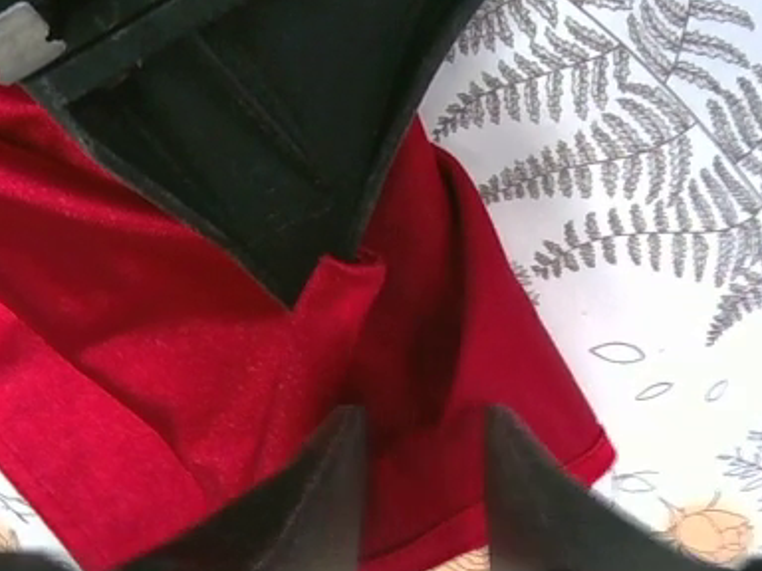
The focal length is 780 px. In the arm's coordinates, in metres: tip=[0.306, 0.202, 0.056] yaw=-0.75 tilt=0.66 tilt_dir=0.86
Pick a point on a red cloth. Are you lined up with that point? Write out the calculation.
Red cloth: pixel (114, 359)
Going straight down, the gripper lands at: (427, 380)
Gap right in the image ≈ -0.074 m
Gap up in the image ≈ 0.003 m
Image right, in the arm's axes = (cos(yaw), sin(yaw)) = (cos(-0.75), sin(-0.75)) = (0.732, -0.682)
Image up, in the arm's axes = (-sin(yaw), cos(yaw)) = (0.682, 0.732)
Move = gap right × image right + gap up × image up = -0.074 × (0.732, -0.682) + 0.003 × (0.682, 0.732) = (-0.052, 0.053) m
Target = tip + move = (0.306, 0.202) + (-0.052, 0.053) = (0.254, 0.255) m
Length of the move = √((-0.052)² + 0.053²) = 0.074 m
Lined up (within 0.02 m)? 0.074 ≥ 0.02, so no
